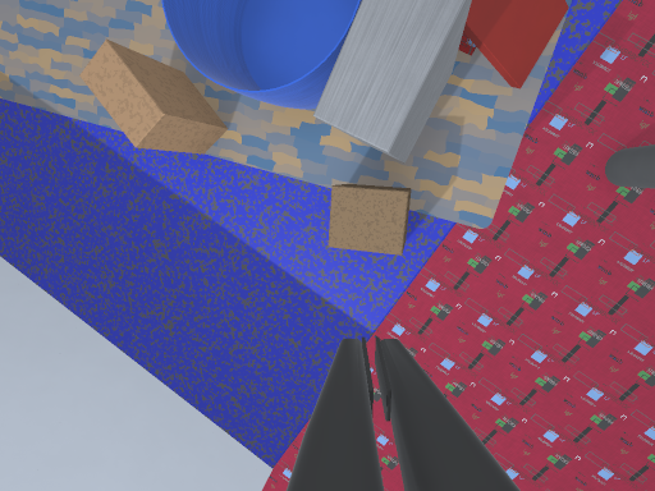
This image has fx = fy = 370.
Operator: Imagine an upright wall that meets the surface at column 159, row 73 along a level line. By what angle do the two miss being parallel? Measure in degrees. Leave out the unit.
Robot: 0
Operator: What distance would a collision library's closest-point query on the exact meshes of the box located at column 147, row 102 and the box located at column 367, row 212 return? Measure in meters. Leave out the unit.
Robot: 0.138
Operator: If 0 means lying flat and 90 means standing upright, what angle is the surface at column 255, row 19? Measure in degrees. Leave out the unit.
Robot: 0
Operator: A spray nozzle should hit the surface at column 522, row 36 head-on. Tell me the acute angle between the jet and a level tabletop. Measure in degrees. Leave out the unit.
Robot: 37
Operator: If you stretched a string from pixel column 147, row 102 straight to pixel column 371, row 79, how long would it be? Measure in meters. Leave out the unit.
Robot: 0.198
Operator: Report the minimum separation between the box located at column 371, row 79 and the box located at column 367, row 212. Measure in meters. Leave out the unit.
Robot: 0.023
